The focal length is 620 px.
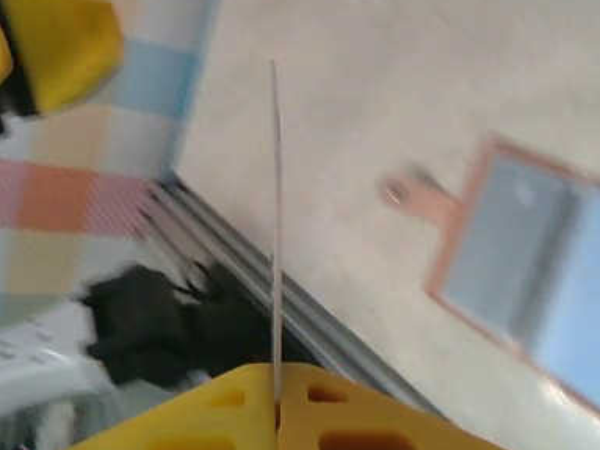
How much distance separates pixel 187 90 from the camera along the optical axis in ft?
2.60

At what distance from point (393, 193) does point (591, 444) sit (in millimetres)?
194

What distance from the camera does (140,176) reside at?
2.641 feet

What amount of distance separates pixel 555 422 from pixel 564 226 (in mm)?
101

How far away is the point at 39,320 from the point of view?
0.48 metres

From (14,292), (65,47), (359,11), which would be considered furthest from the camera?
(14,292)

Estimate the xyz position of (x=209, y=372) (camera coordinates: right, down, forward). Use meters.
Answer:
(-0.077, 0.124, 0.531)

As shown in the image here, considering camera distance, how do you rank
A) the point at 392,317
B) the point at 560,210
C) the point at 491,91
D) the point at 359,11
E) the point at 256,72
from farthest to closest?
1. the point at 256,72
2. the point at 359,11
3. the point at 392,317
4. the point at 491,91
5. the point at 560,210

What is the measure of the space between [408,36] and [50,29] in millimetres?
283

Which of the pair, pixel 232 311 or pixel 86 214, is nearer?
pixel 232 311

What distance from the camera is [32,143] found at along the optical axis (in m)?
0.71

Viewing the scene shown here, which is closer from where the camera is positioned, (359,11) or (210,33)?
(359,11)

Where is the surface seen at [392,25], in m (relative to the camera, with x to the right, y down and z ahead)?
(0.070, -0.150, 0.457)

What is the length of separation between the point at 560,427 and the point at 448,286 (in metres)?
0.10

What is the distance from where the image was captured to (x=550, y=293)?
1.099 ft

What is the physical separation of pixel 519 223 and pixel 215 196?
0.38 m

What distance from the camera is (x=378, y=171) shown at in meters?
0.46

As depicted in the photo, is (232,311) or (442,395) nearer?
(442,395)

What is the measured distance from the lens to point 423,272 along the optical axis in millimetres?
413

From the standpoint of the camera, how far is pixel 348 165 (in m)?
0.48

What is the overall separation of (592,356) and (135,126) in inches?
24.15

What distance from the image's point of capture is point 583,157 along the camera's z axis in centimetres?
32.9

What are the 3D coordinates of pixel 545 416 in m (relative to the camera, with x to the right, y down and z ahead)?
(0.128, 0.099, 0.337)
